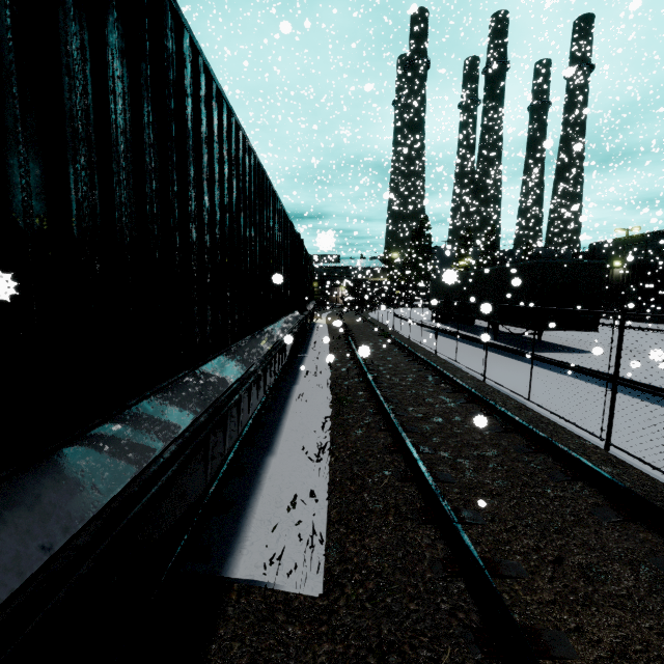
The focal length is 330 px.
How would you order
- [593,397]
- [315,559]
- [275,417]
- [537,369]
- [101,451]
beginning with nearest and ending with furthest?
[101,451], [315,559], [275,417], [593,397], [537,369]

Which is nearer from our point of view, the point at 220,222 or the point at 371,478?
the point at 220,222

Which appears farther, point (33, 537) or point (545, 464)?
point (545, 464)

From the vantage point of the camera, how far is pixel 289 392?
734cm

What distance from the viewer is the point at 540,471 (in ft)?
14.2

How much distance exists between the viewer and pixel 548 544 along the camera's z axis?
10.1 ft

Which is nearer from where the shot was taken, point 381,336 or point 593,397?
point 593,397

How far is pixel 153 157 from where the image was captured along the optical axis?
1.87 metres

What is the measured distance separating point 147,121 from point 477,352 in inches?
644

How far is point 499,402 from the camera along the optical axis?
7152 millimetres

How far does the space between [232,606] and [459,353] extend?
47.7 ft

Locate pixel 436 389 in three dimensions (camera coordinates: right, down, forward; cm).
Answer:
(249, 138, 794)

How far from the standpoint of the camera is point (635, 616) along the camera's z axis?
2383 mm

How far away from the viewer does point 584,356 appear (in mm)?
12648

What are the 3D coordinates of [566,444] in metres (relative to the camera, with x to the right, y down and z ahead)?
(3.65, 1.75, 5.16)

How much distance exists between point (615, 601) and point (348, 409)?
4.51 meters

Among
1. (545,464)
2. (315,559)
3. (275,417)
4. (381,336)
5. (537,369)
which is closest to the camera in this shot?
(315,559)

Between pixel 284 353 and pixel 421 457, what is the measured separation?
3.59 meters

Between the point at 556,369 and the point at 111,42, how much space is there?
48.1 feet

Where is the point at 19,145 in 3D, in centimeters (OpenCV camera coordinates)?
(-101, -60, 107)

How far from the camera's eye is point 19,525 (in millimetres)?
963

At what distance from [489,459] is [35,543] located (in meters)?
4.91

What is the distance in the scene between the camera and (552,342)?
16.1m
